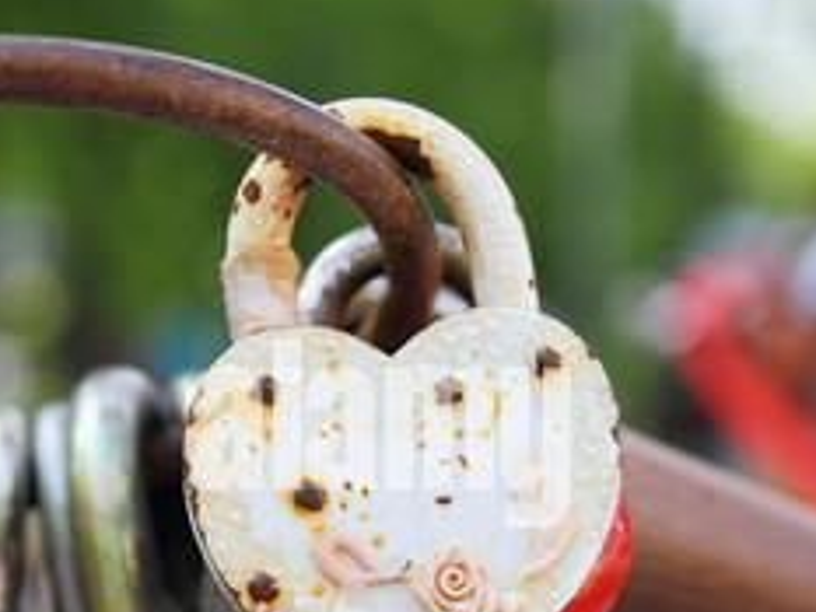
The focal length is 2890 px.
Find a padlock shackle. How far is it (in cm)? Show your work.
Position in the image: (415, 152)
Edge pixels: (229, 243), (509, 194)
Size in pixels = √((509 - 229)² + (243 - 194)²) = 284 px
Actual size ≈ 3.5 cm
Depth = focal length · actual size / size in pixels = 2890 · 3.5 / 284 = 35.6 cm
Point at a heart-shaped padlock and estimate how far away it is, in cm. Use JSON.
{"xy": [411, 456], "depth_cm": 34.6}
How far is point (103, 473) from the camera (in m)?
0.419
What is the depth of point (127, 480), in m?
0.419
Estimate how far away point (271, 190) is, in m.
0.359
